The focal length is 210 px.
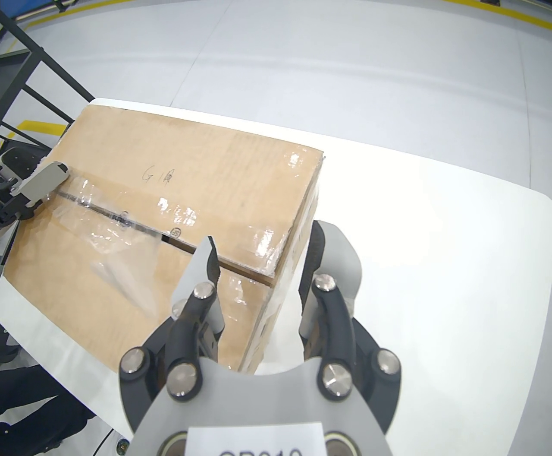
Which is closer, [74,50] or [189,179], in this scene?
[189,179]

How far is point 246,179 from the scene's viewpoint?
0.171m

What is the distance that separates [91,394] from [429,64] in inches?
72.94

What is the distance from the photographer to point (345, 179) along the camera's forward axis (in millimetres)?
340

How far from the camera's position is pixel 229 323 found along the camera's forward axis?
0.481 feet

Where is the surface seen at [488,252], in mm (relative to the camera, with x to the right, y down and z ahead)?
(322, 20, 279)

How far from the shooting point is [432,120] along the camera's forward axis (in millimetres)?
948

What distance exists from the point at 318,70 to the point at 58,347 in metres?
1.568

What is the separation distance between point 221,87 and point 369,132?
0.926m

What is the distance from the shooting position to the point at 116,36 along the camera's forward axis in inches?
63.43

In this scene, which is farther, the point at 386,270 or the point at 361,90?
the point at 361,90

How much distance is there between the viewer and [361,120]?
1.019 m

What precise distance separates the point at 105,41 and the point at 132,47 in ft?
1.322

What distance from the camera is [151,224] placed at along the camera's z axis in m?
0.176

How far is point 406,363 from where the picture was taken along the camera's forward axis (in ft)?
0.900

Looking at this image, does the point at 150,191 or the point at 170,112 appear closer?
the point at 150,191

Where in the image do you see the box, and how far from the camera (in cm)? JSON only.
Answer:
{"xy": [185, 190], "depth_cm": 17.9}

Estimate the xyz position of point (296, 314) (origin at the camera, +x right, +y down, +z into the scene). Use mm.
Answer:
(45, 118, 317)
